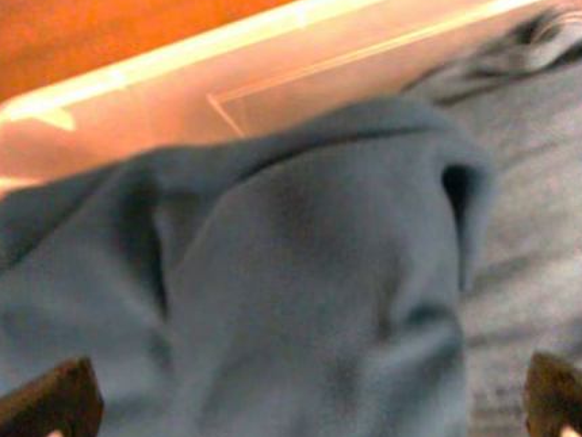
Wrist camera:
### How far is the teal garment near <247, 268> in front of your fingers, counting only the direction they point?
approximately 2.4 in

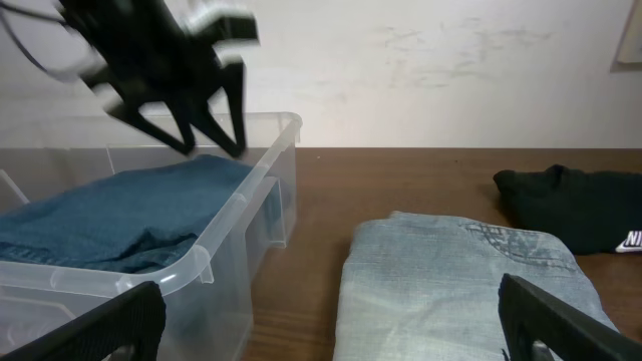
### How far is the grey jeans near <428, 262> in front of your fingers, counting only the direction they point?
approximately 5.8 in

